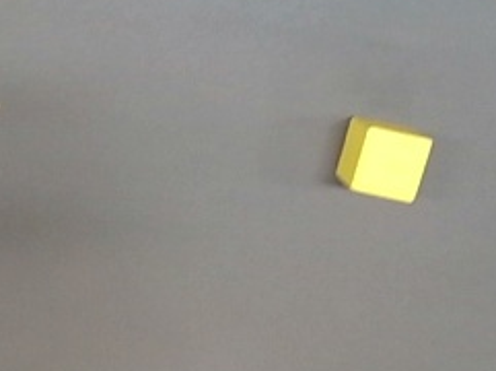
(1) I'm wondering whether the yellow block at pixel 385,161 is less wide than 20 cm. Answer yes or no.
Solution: yes
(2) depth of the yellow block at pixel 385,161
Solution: It's about 58.3 cm away.
